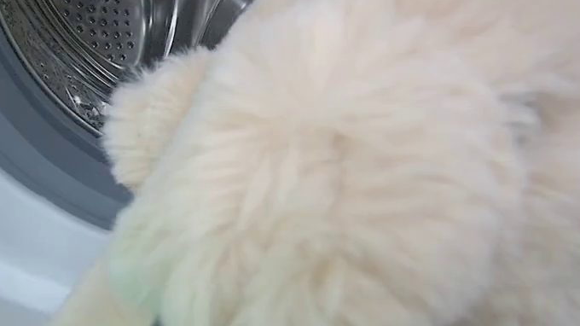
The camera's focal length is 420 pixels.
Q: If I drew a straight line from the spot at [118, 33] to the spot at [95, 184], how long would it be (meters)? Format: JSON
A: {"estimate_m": 0.365}
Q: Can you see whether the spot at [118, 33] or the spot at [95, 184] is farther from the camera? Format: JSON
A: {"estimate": "spot at [118, 33]"}
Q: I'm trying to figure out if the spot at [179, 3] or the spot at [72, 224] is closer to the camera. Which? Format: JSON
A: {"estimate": "spot at [72, 224]"}
